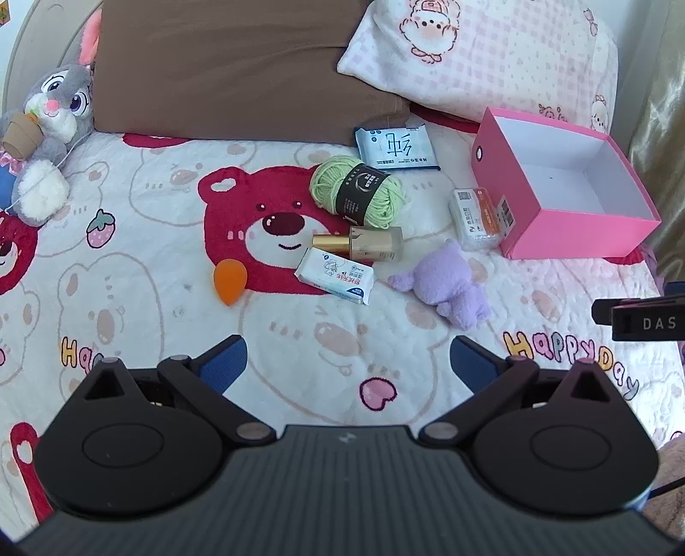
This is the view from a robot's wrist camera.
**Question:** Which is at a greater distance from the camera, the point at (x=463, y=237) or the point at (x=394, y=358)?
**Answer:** point at (x=463, y=237)

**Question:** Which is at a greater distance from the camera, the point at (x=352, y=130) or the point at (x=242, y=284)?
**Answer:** point at (x=352, y=130)

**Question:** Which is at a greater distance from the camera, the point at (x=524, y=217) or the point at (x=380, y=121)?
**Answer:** point at (x=380, y=121)

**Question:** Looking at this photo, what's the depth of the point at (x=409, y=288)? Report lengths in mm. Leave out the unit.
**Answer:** 369

